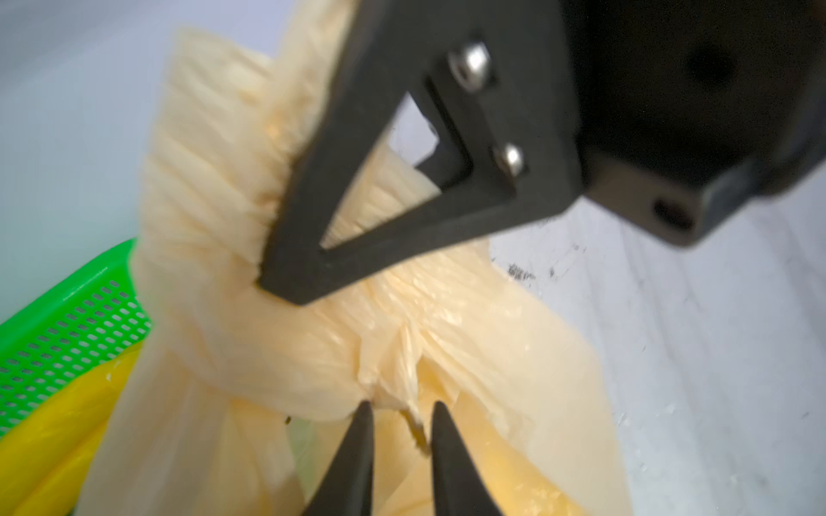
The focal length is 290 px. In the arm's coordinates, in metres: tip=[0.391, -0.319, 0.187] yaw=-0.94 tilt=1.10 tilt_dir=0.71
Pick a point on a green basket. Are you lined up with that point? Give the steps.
Green basket: at (87, 319)
Going straight down, the gripper lands at: (435, 454)
Offset right in the image ≈ -0.290 m
Offset up in the image ≈ 0.093 m
Image right, in the arm's axes = (cos(yaw), sin(yaw)) = (cos(-0.94), sin(-0.94)) = (0.590, -0.808)
Image up, in the arm's axes = (-sin(yaw), cos(yaw)) = (0.808, 0.590)
Move = offset right * image right + offset up * image up = -0.290 * (0.590, -0.808) + 0.093 * (0.808, 0.590) = (-0.096, 0.289) m
Goal = tip + move = (0.391, -0.319) + (-0.096, 0.289) = (0.295, -0.030) m
Distance to move = sqrt((-0.096)^2 + 0.289^2) = 0.305 m
Lined up (within 0.02 m)? 0.305 >= 0.02, so no
